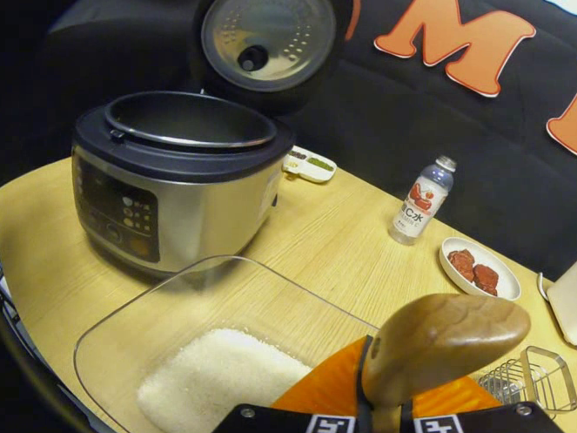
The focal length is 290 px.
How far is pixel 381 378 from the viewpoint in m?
0.072

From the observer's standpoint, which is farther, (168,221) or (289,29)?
(289,29)

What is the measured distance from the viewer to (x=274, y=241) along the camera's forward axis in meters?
0.395

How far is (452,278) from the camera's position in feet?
1.297

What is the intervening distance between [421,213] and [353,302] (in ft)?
0.766

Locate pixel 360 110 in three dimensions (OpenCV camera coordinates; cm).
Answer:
(17.6, -32.4, 68.6)

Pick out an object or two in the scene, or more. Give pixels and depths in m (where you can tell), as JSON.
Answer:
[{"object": "small bottle", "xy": [423, 199], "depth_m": 0.433}, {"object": "wooden spoon", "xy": [446, 343], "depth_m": 0.055}, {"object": "wire chopstick holder", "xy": [533, 378]}, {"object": "rice cooker", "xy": [172, 169], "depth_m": 0.187}, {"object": "wooden table", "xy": [346, 247], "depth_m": 0.428}]

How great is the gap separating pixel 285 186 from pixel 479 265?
434 millimetres

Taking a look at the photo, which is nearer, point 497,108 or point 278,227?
point 278,227

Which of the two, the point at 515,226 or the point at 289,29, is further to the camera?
the point at 515,226

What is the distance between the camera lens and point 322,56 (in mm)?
255

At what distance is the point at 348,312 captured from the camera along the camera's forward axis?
0.303 m

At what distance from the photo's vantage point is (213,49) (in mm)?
307

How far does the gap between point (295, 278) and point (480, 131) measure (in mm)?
582

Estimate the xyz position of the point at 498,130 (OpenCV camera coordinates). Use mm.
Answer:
(483, -247, 504)

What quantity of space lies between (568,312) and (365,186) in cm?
59.6

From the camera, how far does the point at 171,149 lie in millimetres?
201

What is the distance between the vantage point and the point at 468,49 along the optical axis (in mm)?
466
